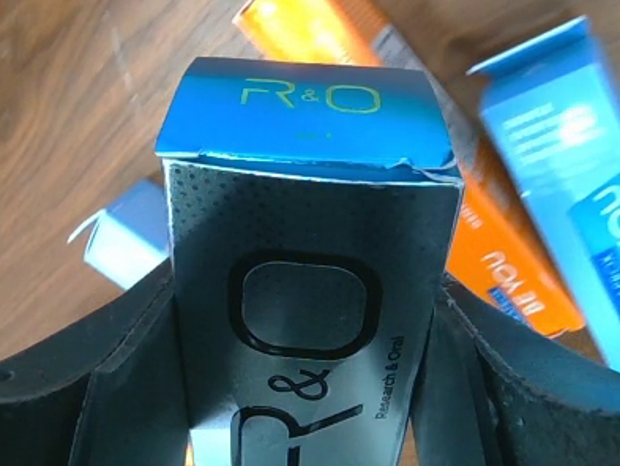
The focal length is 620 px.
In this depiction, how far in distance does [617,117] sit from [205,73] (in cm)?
13.2

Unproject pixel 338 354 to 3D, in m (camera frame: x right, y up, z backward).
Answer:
(0.005, -0.021, -0.112)

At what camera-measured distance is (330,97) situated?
10.5 centimetres

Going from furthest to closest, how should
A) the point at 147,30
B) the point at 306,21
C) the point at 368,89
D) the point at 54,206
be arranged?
the point at 54,206 → the point at 147,30 → the point at 306,21 → the point at 368,89

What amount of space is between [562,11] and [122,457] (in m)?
0.19

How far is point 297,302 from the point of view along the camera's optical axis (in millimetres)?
105

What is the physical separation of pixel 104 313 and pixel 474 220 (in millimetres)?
140

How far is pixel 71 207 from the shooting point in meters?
0.33

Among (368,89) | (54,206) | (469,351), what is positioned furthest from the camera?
(54,206)

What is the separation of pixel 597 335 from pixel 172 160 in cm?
18.5

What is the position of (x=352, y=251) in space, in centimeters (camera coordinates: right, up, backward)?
(0.7, -0.3, -9.8)

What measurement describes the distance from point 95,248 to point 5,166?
93 millimetres

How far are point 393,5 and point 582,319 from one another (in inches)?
5.10

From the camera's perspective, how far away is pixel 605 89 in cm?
17.9

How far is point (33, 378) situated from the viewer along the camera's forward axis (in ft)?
0.24

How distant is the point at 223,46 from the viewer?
9.80 inches

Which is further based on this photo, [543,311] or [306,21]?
[543,311]

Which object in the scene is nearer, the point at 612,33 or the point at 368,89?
the point at 368,89

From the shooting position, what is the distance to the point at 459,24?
21.4cm

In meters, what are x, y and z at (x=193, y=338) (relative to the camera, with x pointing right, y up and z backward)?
(-0.021, -0.019, -0.113)

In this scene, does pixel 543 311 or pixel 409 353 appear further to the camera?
pixel 543 311

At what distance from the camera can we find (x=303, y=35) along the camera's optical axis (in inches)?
7.67

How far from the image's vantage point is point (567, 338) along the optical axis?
10.48 inches
